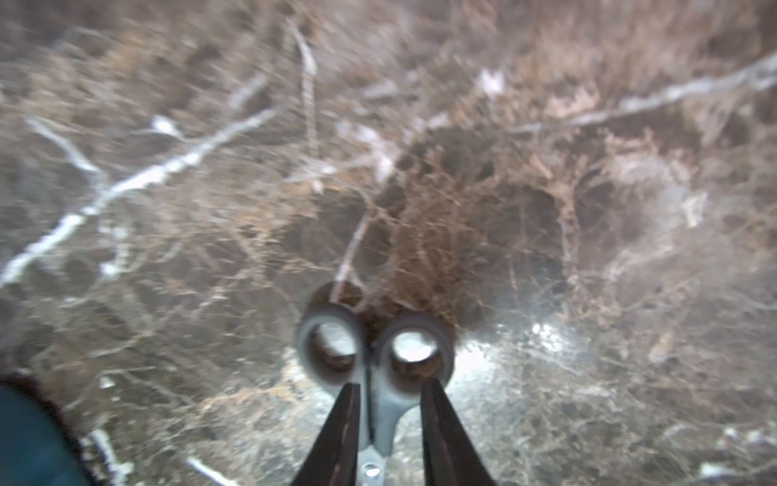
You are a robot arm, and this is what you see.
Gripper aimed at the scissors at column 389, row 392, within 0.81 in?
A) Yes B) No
A

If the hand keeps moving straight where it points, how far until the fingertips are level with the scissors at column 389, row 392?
0.009 m

